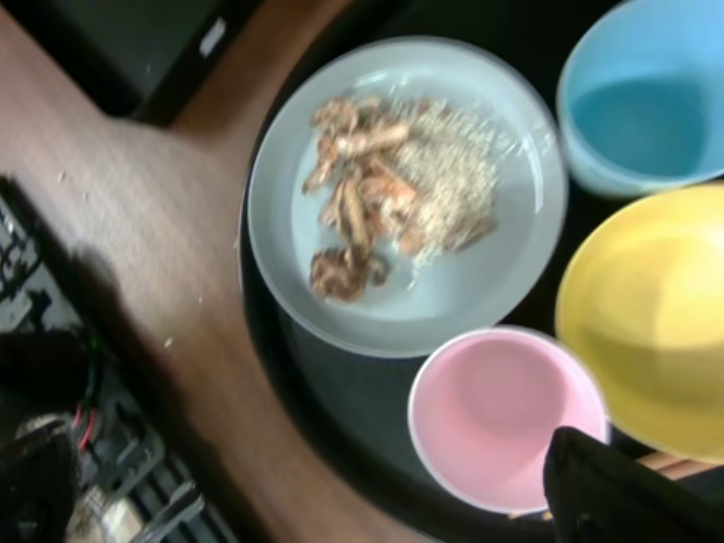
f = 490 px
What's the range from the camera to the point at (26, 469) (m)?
0.073m
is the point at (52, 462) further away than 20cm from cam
nope
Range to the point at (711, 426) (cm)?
25.0cm
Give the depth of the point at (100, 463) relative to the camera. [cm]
33.9cm
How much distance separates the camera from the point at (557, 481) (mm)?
96mm
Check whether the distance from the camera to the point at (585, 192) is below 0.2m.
nope
